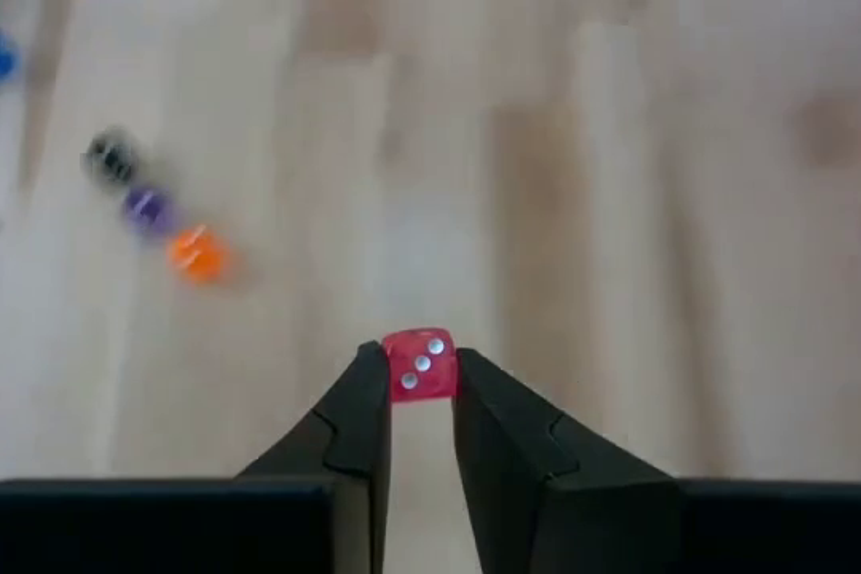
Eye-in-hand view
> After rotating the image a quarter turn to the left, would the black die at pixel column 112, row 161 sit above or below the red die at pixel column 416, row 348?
Below
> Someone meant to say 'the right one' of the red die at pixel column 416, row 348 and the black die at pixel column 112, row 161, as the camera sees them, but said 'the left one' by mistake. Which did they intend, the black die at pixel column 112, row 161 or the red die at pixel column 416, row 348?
The red die
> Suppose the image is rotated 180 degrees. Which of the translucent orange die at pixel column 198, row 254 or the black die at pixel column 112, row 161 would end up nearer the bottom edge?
The black die
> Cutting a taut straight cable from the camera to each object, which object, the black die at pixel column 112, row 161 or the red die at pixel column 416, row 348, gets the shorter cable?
The red die
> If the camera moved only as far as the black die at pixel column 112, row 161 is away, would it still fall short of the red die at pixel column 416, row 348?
No
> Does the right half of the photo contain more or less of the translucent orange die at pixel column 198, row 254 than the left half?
Less
